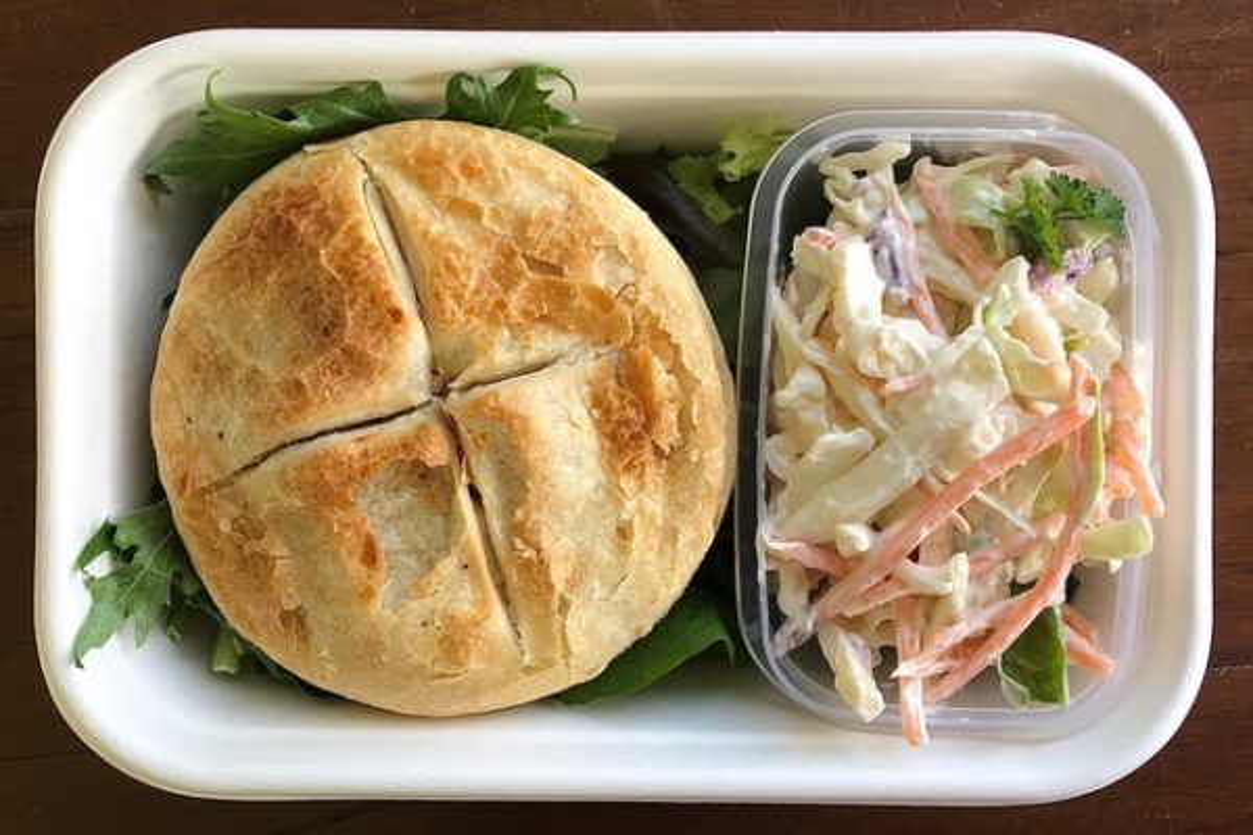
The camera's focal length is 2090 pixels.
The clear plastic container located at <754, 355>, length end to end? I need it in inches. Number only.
4.8
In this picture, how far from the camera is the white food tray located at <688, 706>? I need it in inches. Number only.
16.4
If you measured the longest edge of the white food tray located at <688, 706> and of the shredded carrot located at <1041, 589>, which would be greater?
white food tray
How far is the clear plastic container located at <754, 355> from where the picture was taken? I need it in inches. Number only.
16.1
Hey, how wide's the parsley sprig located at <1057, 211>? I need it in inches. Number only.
0.9
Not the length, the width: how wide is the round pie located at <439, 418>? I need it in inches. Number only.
4.4
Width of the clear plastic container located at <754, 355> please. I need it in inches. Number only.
3.1
